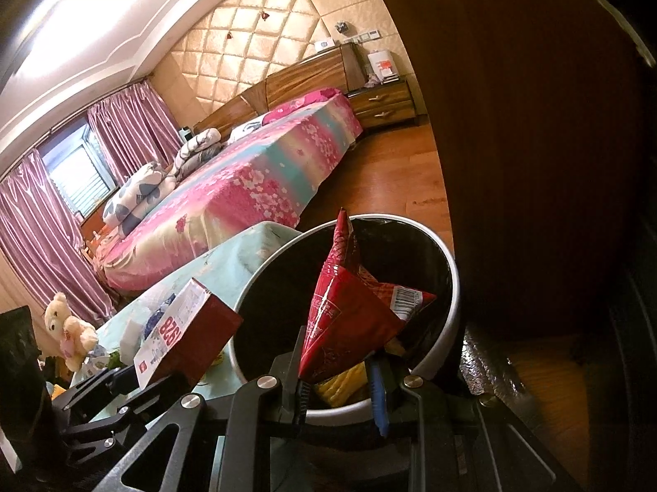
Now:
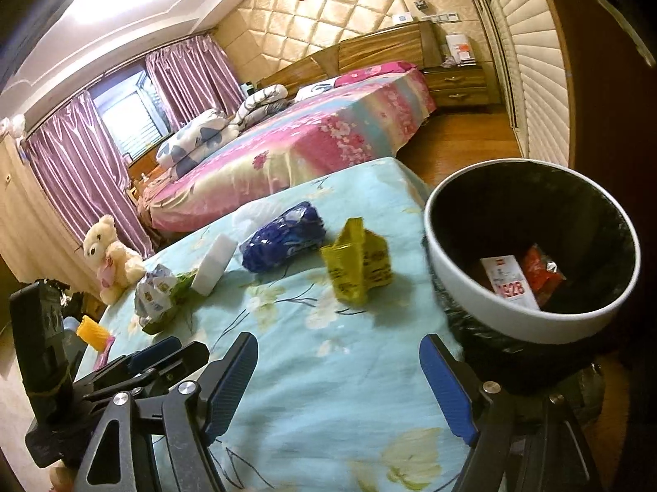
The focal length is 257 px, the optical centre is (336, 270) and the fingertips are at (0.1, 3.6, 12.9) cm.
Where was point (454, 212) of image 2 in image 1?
[274, 292]
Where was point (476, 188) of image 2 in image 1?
[304, 258]
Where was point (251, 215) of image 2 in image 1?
[147, 303]
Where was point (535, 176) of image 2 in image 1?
[369, 231]
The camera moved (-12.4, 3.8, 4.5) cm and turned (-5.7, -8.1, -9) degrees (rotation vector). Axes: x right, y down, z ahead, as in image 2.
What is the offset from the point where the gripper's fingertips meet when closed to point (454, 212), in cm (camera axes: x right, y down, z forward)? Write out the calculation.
Match in image 1: (274, 292)
Lens distortion: too large to triangulate
Estimated depth ≈ 19.9 cm
Right of the camera ≈ 10.0 cm
Down from the camera ≈ -4.9 cm
From the fingertips = (right, down, depth) - fingertips = (10.0, -4.9, 19.9) - (0.1, 3.6, 12.9) = (9.9, -8.5, 7.0) cm
Between the fingers? no
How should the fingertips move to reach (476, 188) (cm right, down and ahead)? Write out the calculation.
Match in image 1: (304, 258)
Lens distortion: too large to triangulate
Estimated depth ≈ 20.0 cm
Right of the camera ≈ 12.7 cm
Down from the camera ≈ -7.5 cm
From the fingertips = (right, down, depth) - fingertips = (12.7, -7.5, 20.0) - (0.1, 3.6, 12.9) = (12.6, -11.1, 7.1) cm
Between the fingers? no
